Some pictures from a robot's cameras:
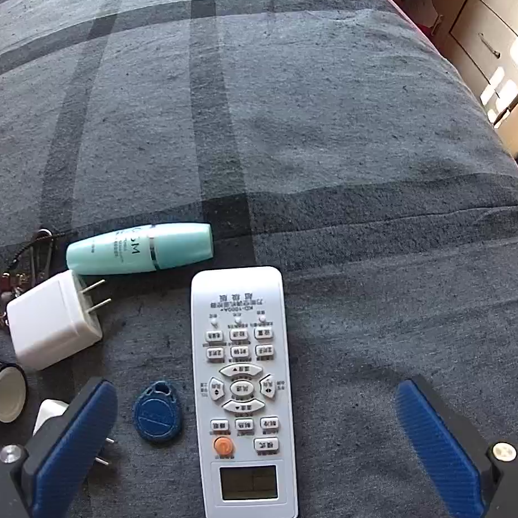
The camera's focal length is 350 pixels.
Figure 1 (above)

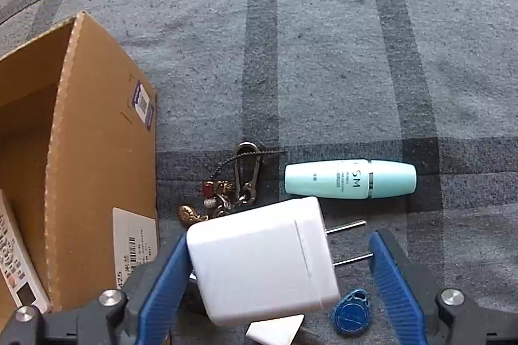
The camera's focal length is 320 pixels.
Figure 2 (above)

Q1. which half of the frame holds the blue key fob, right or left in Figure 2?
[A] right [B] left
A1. A

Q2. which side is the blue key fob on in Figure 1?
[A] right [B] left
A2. B

